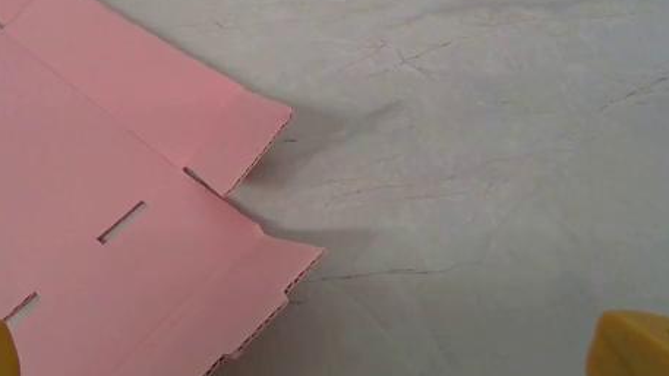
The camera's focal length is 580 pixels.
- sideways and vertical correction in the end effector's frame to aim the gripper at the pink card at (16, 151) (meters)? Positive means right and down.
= -0.113, 0.037
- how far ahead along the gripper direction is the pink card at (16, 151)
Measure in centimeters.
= 13.5
